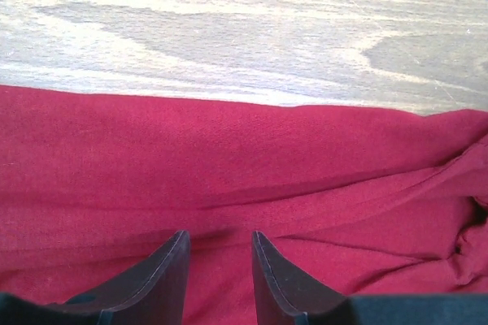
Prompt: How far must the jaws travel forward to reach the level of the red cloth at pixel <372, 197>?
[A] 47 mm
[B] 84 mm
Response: [A]

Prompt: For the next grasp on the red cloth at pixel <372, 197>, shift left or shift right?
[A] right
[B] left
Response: [A]

